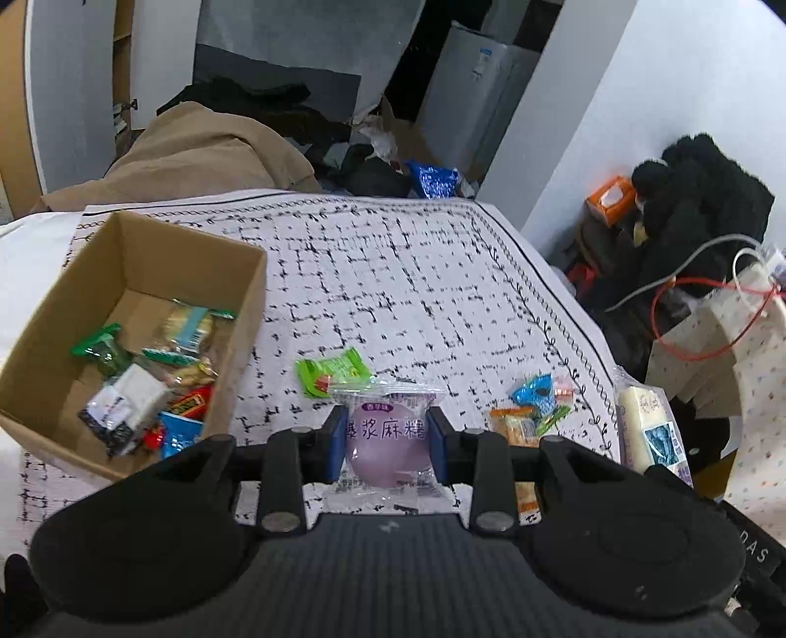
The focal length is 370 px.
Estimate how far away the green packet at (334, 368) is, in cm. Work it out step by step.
Real size ~ 5.8 cm
Edge pixels: (301, 384), (360, 356)
Apparent size = sqrt((360 - 301)**2 + (384 - 356)**2) = 65 px
Distance from the camera = focal length * real size / apparent size = 370 * 5.8 / 65 = 33.0 cm
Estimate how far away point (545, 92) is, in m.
0.728
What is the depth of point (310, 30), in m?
1.278
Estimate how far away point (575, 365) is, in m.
0.403
